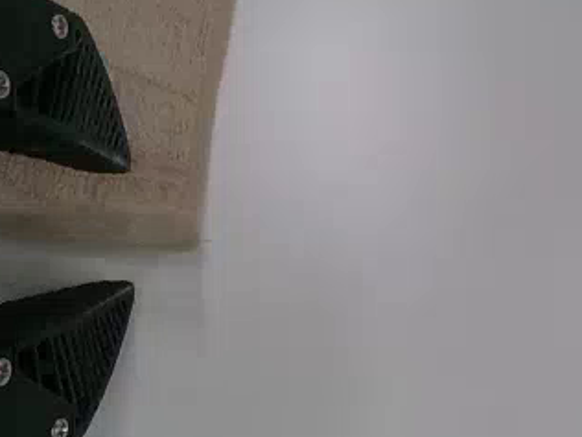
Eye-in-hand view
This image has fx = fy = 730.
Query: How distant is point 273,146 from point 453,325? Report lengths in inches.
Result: 3.8 in
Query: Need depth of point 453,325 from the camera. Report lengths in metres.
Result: 0.271 m
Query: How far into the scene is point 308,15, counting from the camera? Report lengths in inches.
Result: 11.9 in
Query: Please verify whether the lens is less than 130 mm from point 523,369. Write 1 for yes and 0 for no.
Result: 0
